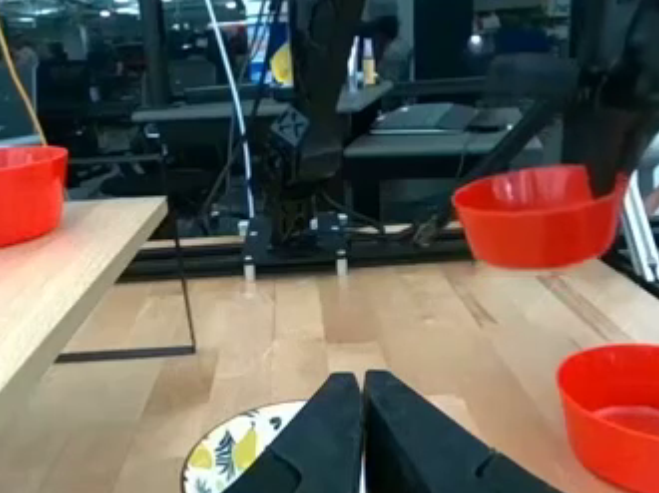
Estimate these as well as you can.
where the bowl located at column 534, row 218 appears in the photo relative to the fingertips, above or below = above
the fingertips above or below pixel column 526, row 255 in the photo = below
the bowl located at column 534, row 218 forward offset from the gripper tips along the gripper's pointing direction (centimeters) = 32
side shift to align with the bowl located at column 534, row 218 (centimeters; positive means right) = 14
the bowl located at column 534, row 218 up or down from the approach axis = down
